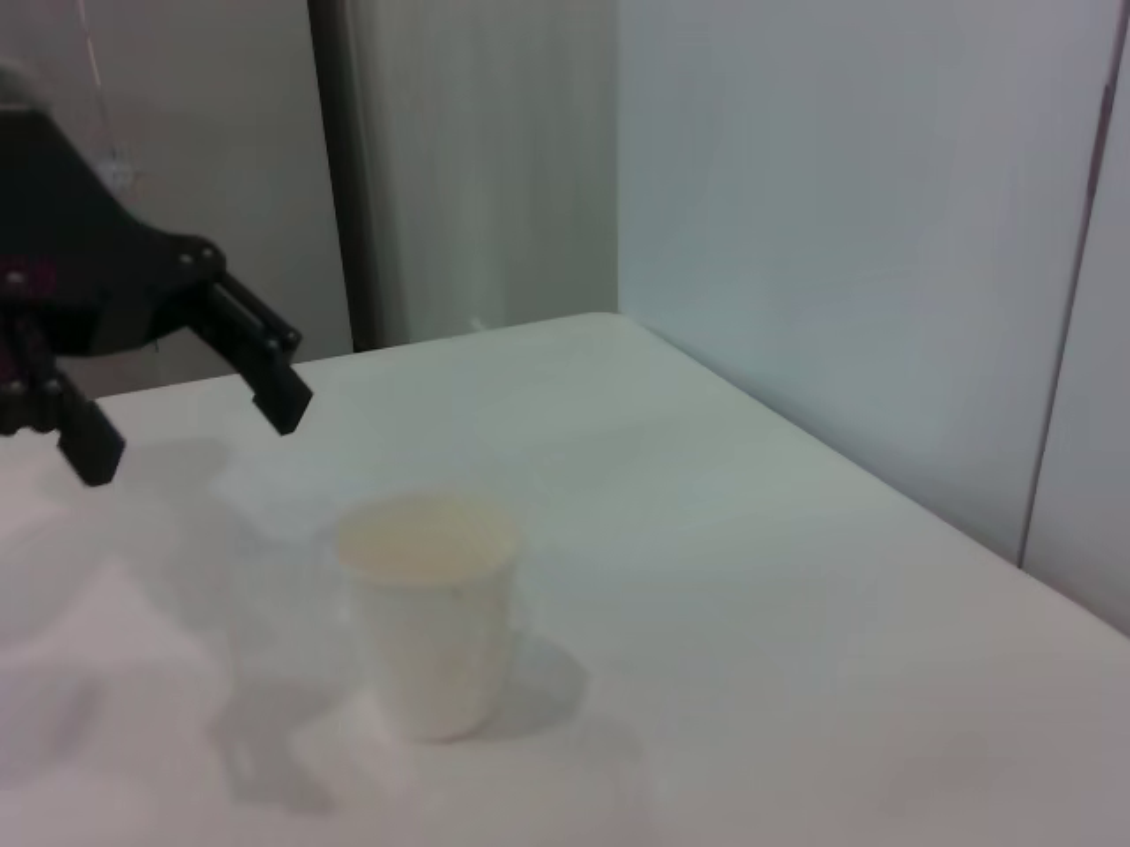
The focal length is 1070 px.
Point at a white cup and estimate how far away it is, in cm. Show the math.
Position in the image: (429, 560)
Endpoints: (428, 494), (428, 740)
Size in pixels = 740 - 494 = 246 px
True size: about 9.7 cm
Distance = focal length * true size / size in pixels = 1070 * 9.7 / 246 = 42.2 cm
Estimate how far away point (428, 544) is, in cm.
44.1
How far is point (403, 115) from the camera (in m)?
1.715
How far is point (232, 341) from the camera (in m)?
0.370
